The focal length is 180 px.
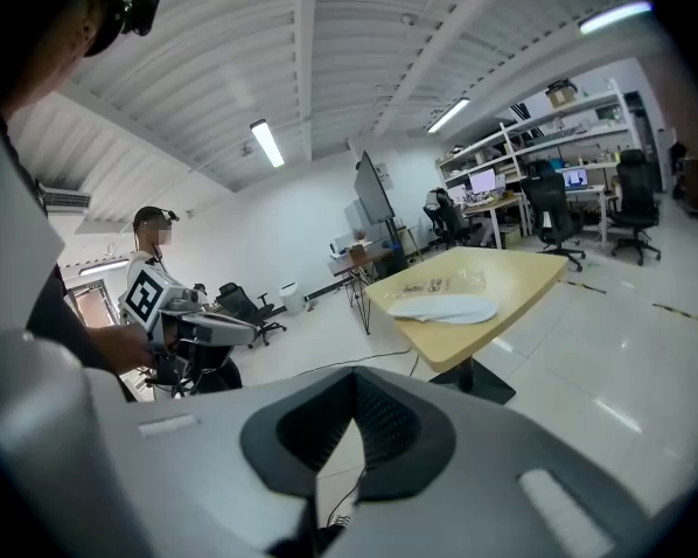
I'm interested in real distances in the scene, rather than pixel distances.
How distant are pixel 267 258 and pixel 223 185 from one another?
162.4 centimetres

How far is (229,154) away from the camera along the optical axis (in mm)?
2094

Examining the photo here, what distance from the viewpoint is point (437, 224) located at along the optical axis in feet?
11.040

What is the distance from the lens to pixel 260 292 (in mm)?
3444

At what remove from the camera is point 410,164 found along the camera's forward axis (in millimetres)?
3416

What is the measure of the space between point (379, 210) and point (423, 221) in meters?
2.190

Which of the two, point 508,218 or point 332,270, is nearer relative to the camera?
point 332,270

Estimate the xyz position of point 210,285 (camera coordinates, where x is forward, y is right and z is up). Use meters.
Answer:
(3.196, -2.908, -0.129)

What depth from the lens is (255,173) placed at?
3.005m

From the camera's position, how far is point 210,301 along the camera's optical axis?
323.6 centimetres

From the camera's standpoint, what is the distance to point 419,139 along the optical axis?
3.381 m

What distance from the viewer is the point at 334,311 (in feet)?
8.921

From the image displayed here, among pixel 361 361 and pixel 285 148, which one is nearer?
pixel 361 361

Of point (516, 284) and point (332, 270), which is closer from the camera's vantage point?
point (516, 284)

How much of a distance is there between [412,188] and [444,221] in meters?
1.435

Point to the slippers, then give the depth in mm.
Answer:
[444, 311], 406 mm

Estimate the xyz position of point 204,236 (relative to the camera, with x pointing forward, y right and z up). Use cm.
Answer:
(305.4, -299.1, 88.2)

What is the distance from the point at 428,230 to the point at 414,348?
396.3 centimetres
